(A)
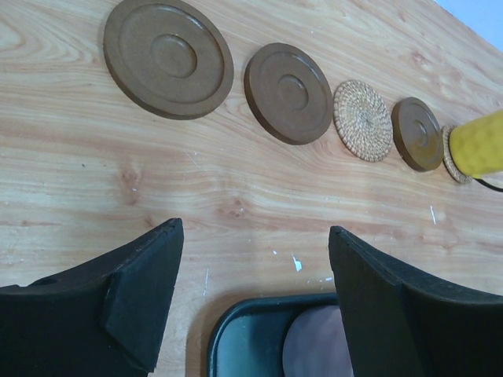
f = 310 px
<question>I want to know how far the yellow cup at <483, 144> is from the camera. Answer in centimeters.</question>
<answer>~42.8cm.</answer>
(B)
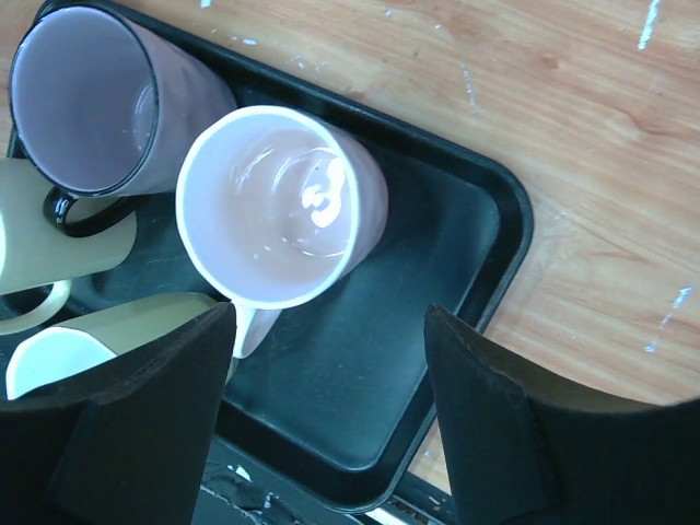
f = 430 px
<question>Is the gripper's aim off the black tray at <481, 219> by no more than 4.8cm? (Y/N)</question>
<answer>N.</answer>
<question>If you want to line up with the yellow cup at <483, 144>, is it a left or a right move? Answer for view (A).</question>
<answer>Right.</answer>
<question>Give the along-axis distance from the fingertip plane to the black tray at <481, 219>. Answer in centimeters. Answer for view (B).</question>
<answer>~9.5cm.</answer>
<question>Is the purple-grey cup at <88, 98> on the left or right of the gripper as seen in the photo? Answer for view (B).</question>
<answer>Left.</answer>
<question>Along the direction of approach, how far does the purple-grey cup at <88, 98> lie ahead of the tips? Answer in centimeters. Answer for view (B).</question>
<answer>~14.3cm.</answer>
